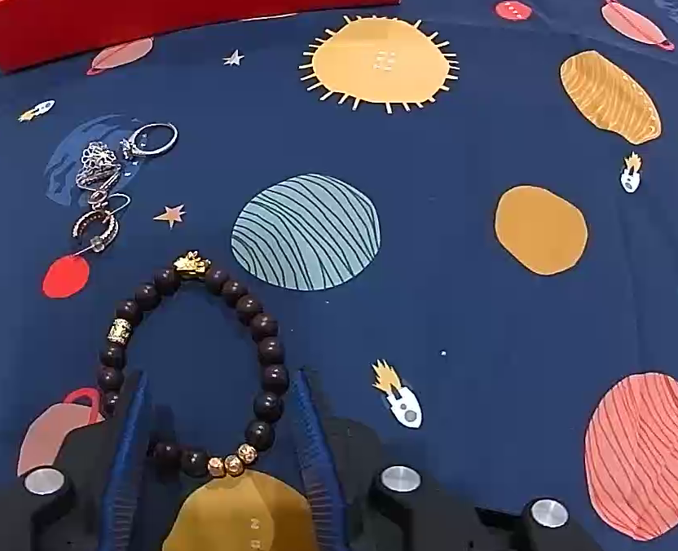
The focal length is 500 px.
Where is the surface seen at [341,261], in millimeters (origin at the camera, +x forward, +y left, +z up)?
(160, -1, 4)

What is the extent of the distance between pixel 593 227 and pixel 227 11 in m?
0.200

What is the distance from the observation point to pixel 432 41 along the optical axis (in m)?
0.218

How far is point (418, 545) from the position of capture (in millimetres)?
67

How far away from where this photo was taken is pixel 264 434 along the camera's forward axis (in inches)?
5.10

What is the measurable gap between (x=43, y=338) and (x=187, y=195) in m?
0.074

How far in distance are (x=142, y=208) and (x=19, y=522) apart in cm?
13.7

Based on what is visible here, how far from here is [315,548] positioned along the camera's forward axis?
4.52 inches

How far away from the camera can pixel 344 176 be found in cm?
17.8

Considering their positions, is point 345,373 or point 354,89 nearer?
point 345,373

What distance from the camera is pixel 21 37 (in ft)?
0.725

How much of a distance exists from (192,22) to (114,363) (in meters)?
0.188

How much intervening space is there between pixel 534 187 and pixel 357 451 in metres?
0.121

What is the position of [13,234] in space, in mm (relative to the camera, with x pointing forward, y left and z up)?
(174, 131, 17)

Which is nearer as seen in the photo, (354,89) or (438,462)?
(438,462)

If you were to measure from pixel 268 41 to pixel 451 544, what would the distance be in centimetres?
22.5

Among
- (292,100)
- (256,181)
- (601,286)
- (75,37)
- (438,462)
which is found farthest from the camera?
(75,37)

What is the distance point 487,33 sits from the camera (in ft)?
0.724

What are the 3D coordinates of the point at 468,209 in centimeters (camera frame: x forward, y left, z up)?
(16.7, -4.5, 2.2)

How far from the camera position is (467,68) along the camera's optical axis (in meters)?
0.206

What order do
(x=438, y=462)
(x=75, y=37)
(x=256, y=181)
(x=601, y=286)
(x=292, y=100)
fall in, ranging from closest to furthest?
1. (x=438, y=462)
2. (x=601, y=286)
3. (x=256, y=181)
4. (x=292, y=100)
5. (x=75, y=37)

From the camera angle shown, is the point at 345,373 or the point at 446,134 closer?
the point at 345,373

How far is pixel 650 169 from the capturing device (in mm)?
174
